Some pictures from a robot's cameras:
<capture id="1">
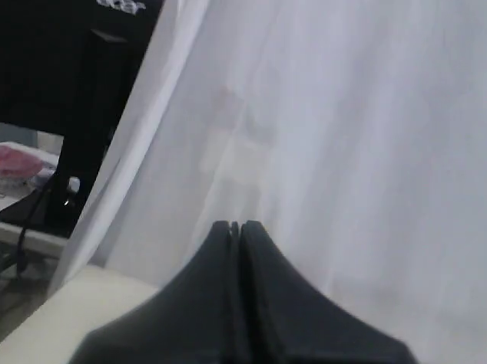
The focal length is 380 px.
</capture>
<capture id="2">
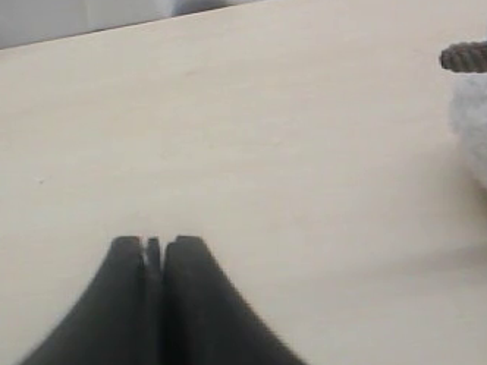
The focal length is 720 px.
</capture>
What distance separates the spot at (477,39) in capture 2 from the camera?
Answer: ~55.7 centimetres
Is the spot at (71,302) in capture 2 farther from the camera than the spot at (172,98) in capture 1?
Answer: no
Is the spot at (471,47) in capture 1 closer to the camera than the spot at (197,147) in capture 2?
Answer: no
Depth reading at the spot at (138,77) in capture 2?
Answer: ~57.3 centimetres
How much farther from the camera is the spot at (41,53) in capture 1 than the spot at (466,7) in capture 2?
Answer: 15.7 centimetres
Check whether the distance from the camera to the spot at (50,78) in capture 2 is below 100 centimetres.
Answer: yes
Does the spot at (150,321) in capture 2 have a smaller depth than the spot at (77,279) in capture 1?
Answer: yes
